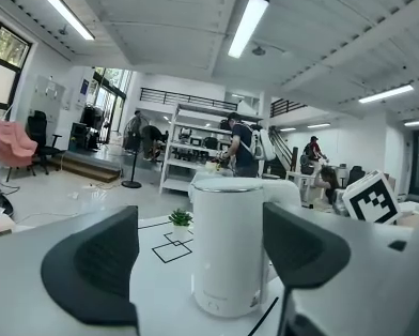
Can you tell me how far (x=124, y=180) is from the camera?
327.1 cm

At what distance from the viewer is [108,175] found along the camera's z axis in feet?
9.720

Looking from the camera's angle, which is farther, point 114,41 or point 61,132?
point 61,132

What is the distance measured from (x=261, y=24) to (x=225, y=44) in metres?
0.755

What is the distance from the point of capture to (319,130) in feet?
15.510

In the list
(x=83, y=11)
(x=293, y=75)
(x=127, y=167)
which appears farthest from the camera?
(x=127, y=167)

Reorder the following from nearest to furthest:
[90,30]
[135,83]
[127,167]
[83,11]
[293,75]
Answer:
[83,11] < [90,30] < [293,75] < [127,167] < [135,83]

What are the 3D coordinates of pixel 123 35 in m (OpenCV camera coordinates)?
(-1.601, -2.348, 2.077)

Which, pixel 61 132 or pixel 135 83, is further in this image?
pixel 135 83

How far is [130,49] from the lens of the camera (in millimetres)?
2577

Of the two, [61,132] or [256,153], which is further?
[61,132]

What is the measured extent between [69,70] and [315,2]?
5195mm

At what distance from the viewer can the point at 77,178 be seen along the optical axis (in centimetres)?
248.8

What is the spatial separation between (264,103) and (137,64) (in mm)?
3166

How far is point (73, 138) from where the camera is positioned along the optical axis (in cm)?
332.3

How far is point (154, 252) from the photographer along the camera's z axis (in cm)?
41.0

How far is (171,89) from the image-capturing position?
4.358 metres

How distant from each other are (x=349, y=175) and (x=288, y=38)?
4242 millimetres

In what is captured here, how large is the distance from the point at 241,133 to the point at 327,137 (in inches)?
167.81

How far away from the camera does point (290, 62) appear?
2.402m

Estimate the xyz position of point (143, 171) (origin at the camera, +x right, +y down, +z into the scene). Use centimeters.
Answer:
(-152.5, 12.4, 363.3)

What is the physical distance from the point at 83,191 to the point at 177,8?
303.6 centimetres

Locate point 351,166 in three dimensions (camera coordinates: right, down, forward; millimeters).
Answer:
(4147, 157, 3966)
